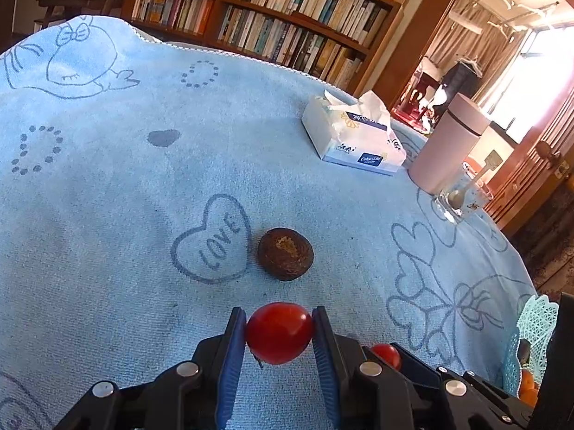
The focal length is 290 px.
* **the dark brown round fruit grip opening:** 0.040 metres.
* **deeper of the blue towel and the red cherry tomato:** The blue towel.
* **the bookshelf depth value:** 1.011 metres.
